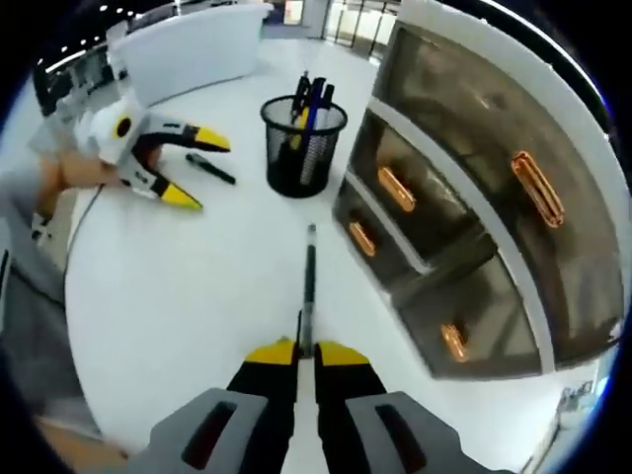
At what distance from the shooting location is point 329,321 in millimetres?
188

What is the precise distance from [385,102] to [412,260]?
0.369 ft

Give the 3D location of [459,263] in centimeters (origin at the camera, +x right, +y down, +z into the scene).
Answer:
(9.1, 1.1, 10.4)

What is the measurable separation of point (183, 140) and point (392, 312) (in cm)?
31.0

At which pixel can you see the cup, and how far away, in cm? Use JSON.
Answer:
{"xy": [302, 147], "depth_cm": 18.3}

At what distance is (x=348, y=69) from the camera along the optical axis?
0.58m

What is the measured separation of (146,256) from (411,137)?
0.27m

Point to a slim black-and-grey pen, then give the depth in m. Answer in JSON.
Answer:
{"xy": [309, 281], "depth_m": 0.202}

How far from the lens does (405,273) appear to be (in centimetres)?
15.6

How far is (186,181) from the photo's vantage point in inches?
9.52

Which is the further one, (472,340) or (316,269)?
(316,269)

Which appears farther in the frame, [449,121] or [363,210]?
[363,210]

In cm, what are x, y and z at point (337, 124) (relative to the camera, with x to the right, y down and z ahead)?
(2.8, -12.5, 19.2)

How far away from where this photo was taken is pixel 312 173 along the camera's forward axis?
0.22 m

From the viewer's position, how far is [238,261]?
0.666ft

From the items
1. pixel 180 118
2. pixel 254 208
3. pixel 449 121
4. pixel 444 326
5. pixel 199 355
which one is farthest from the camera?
pixel 180 118

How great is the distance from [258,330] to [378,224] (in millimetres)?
140

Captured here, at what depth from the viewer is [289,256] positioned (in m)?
0.21

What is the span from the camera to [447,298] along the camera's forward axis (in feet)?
0.40
